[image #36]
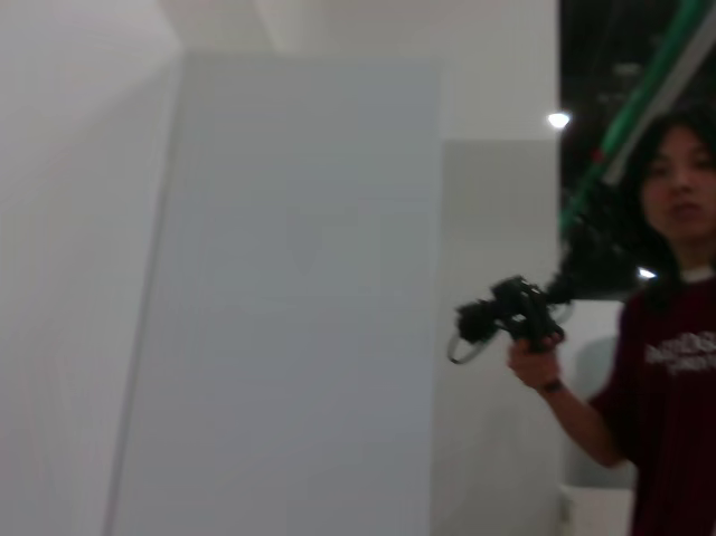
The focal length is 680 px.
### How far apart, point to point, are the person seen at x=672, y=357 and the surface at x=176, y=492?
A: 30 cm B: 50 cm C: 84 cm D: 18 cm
C: 84 cm

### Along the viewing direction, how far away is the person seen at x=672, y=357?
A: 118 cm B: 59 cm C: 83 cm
A: 118 cm

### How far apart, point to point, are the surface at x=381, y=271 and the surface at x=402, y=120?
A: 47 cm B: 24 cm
B: 24 cm

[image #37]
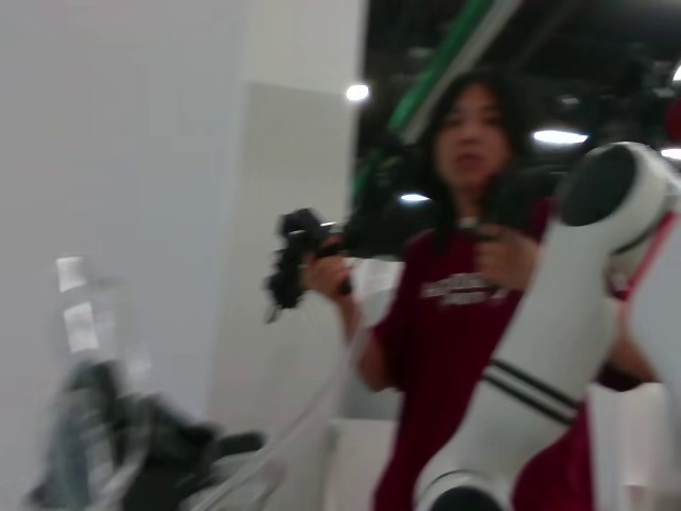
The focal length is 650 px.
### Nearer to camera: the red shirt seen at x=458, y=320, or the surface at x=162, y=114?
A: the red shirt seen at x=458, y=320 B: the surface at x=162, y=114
B: the surface at x=162, y=114

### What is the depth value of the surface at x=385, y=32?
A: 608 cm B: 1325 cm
A: 608 cm

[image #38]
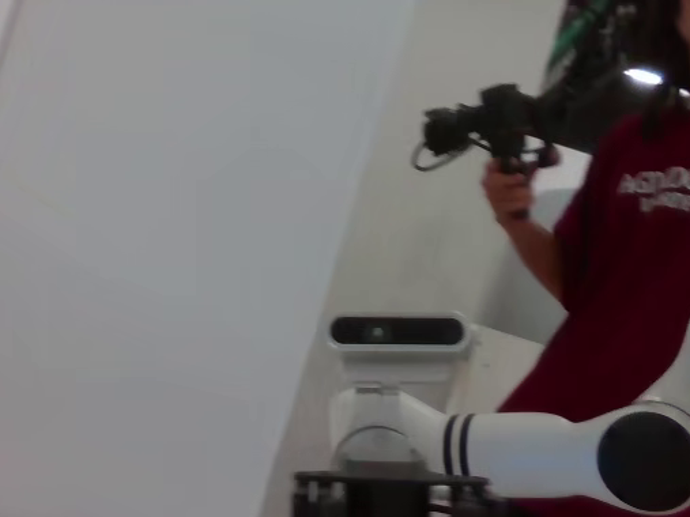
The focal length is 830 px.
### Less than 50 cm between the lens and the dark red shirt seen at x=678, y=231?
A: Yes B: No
B: No

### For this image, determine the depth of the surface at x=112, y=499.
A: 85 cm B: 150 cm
A: 85 cm

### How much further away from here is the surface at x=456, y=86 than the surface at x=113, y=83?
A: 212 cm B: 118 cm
B: 118 cm

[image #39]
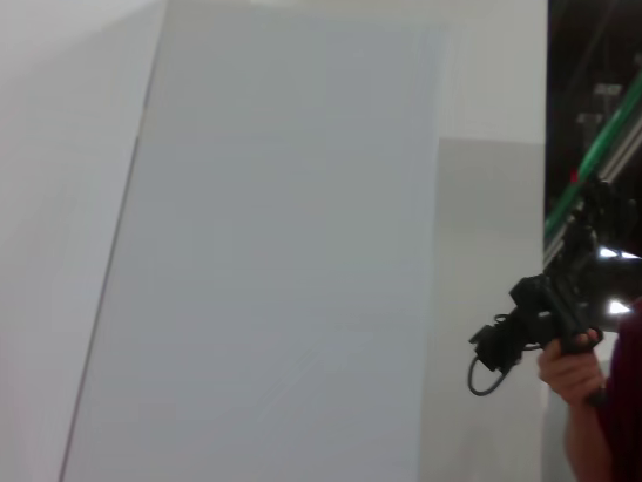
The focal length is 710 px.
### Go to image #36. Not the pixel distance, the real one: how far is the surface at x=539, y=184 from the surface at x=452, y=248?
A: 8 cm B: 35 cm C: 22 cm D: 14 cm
B: 35 cm

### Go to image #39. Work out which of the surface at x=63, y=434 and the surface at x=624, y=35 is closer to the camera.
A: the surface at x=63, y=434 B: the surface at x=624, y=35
A: the surface at x=63, y=434

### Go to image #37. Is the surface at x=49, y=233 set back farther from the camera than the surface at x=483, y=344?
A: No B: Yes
A: No

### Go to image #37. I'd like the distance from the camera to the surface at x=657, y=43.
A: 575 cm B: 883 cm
A: 575 cm

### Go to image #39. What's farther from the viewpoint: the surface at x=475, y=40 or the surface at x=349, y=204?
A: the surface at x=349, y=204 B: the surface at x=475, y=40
B: the surface at x=475, y=40

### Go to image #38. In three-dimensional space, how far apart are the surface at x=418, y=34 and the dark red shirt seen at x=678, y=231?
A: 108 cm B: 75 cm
A: 108 cm

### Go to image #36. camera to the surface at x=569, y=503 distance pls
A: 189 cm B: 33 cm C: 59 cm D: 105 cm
A: 189 cm

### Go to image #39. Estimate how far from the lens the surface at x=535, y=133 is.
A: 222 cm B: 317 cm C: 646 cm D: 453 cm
A: 222 cm

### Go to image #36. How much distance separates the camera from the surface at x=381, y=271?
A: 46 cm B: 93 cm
B: 93 cm

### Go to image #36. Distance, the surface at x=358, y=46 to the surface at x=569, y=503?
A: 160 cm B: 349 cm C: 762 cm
A: 160 cm

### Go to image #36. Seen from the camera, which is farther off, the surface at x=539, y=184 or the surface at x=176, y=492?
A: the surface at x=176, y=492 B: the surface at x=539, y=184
B: the surface at x=539, y=184

